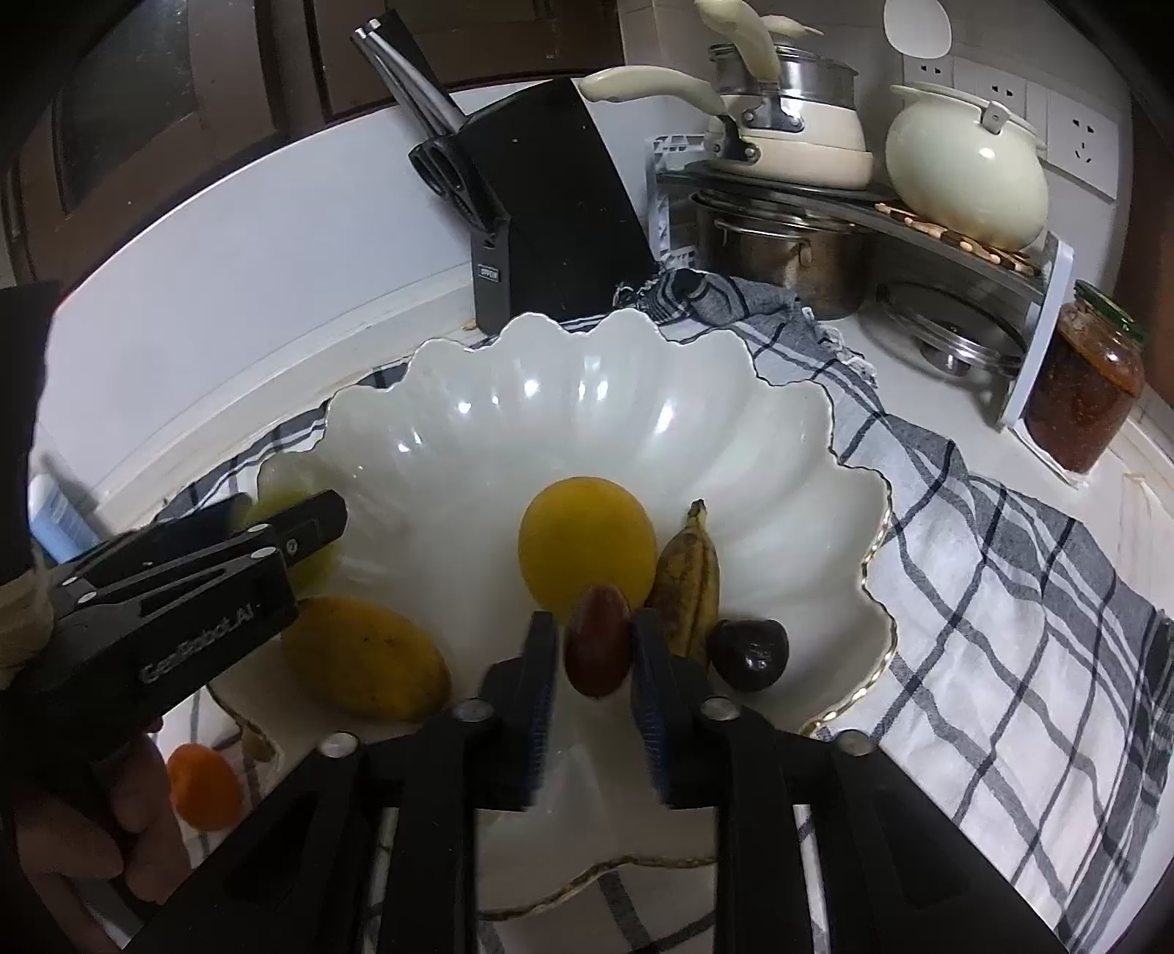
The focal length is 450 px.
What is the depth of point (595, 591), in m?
0.12
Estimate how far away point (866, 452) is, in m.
0.24
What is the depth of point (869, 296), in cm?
39.0
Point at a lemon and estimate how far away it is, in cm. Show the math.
Position in the image: (585, 531)
Edges: (518, 561), (654, 531)
Size in pixels = sqrt((654 - 518)**2 + (561 - 531)**2) = 139 px
Real size ~ 5.3 cm
Depth = focal length * real size / size in pixels = 450 * 5.3 / 139 = 17.2 cm
